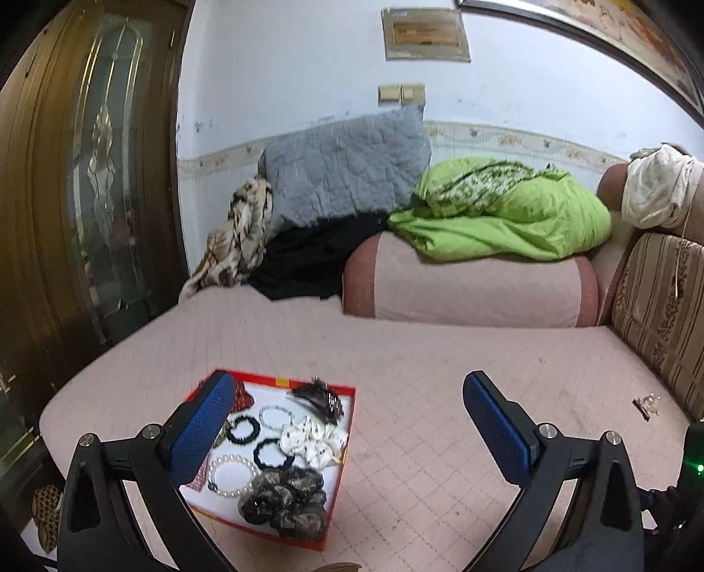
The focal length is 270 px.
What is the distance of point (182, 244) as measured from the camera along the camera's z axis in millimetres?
1113

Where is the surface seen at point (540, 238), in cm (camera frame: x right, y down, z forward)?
(51.6, -15.2, 59.2)

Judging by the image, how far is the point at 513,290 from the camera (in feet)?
2.081

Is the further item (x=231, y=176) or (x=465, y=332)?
(x=231, y=176)

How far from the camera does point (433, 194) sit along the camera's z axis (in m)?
0.662

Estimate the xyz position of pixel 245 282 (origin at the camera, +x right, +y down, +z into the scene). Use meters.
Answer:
(-0.372, -0.044, 0.915)

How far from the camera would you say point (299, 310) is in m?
0.736

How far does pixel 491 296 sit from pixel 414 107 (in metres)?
0.637

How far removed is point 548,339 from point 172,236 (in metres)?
1.491

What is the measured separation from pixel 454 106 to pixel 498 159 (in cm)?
28.2

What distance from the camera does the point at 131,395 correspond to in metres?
0.378

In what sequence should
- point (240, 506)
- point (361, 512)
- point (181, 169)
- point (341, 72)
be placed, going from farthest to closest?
point (181, 169)
point (341, 72)
point (361, 512)
point (240, 506)

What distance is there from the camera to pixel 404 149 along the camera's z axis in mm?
739

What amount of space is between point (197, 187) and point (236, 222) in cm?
50.9

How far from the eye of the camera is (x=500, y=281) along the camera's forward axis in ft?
2.113

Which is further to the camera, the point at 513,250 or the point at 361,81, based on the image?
the point at 361,81

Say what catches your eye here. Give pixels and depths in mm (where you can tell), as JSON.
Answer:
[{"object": "grey pillow", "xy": [342, 167], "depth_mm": 795}, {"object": "pink bolster", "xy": [467, 285], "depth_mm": 667}, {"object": "clear trinket", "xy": [645, 403]}, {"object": "wooden door", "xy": [65, 198]}, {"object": "red-walled tray", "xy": [331, 480], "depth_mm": 274}, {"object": "white scrunchie", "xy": [313, 439], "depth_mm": 313}]

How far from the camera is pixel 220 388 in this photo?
0.093 meters
